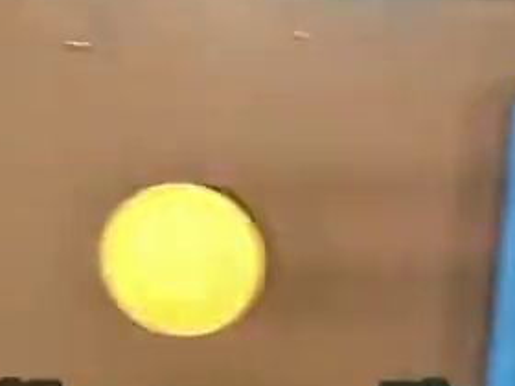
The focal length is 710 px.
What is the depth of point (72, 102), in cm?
56.1
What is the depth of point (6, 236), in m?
0.58
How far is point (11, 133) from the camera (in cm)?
56.8
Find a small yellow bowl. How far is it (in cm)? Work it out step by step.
Pixel: (181, 250)
Edge pixels: (100, 260), (263, 260)
Size in the image = 263 - 100 = 163 px
Actual size ≈ 12.6 cm
Depth = focal length * actual size / size in the image = 710 * 12.6 / 163 = 54.9 cm
